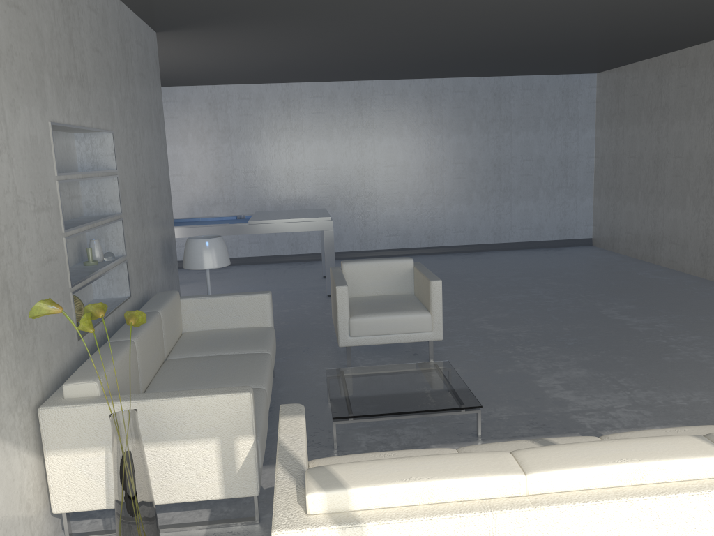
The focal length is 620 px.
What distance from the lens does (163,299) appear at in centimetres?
378

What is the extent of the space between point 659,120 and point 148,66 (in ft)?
19.4

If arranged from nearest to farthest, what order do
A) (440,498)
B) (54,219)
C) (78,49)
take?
(440,498)
(54,219)
(78,49)

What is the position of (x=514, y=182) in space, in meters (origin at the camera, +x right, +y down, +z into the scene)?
(2.31, -1.25, 9.06)

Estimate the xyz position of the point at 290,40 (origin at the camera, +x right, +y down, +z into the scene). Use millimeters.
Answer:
(-586, -2005, 5445)

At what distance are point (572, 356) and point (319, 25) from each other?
3177 mm

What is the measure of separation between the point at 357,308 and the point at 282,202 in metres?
4.59

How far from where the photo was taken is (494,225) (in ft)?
30.0

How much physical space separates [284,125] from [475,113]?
2709mm

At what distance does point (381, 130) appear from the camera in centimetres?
874

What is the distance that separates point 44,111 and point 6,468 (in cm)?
145

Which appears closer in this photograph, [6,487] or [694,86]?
[6,487]

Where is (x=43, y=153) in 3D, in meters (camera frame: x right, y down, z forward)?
(-1.31, -0.48, 2.59)

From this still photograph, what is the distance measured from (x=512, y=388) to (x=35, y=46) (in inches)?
124

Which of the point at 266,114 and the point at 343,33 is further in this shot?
the point at 266,114

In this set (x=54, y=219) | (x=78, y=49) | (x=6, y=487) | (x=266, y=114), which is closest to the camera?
(x=6, y=487)

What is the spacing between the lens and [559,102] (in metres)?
8.92

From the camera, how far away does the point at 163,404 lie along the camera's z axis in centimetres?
237

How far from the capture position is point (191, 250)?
176 inches

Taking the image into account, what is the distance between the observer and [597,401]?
3.63m

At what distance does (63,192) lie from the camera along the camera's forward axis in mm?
3342

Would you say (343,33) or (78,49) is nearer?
(78,49)

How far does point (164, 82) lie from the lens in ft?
25.9
